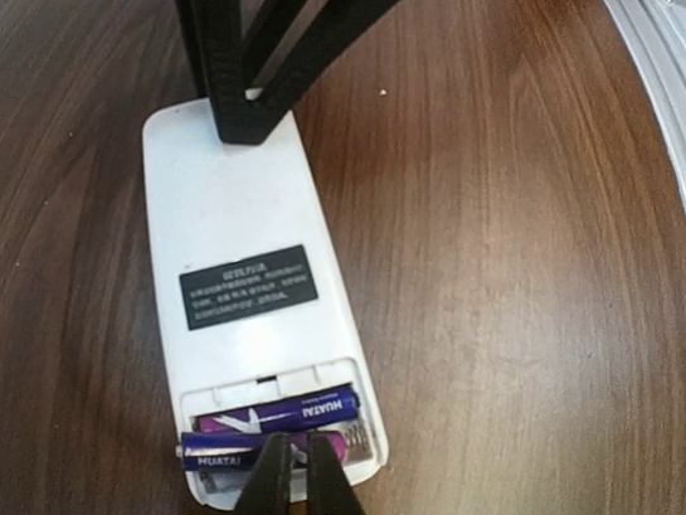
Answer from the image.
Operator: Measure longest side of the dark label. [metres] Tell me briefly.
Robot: The longest side of the dark label is approximately 0.036 m.
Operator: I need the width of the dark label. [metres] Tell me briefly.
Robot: The real-world width of the dark label is close to 0.015 m.
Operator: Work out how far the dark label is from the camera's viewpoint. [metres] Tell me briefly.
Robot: Seen from the camera, the dark label lies at a depth of 0.116 m.
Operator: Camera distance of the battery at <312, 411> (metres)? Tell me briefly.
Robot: The battery at <312, 411> lies at roughly 0.100 m from the camera.
